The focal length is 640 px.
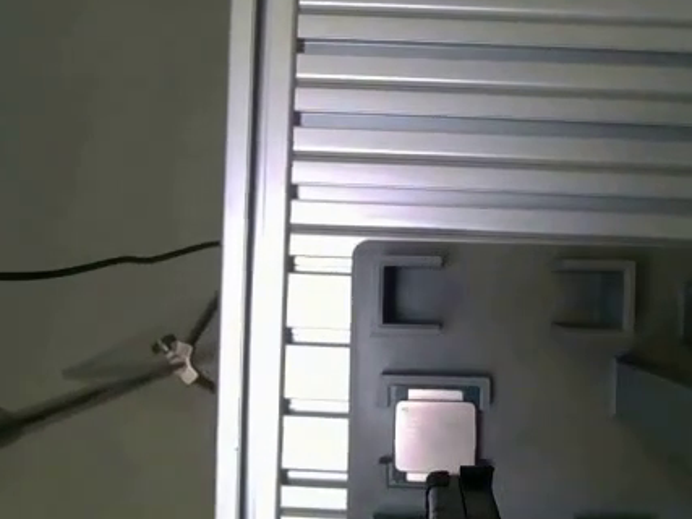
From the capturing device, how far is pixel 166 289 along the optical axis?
47.46 inches

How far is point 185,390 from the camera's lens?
1.195 m

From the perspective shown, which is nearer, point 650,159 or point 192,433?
point 650,159

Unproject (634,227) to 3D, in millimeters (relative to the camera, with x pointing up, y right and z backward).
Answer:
(17, 157, -337)

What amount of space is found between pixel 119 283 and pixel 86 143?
0.860 feet

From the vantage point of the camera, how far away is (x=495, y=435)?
1.103 ft

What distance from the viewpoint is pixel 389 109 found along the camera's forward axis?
35.6cm

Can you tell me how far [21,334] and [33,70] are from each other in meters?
0.487

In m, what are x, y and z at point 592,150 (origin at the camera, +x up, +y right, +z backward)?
(0.060, 0.134, -0.342)

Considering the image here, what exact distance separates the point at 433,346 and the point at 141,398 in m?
0.984

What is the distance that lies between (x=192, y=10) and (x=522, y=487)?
1.122 m

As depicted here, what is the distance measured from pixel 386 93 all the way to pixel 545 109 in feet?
0.285

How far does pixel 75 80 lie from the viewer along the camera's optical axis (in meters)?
1.244

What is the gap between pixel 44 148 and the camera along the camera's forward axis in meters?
1.246

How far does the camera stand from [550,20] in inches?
13.66

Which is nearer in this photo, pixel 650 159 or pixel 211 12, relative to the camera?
pixel 650 159

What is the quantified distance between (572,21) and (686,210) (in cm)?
12.0

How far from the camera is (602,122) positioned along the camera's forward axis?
1.121 ft

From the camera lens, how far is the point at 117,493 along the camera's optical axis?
120.6 cm

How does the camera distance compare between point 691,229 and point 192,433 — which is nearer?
point 691,229

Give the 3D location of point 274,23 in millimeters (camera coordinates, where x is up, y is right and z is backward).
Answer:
(129, -38, -366)
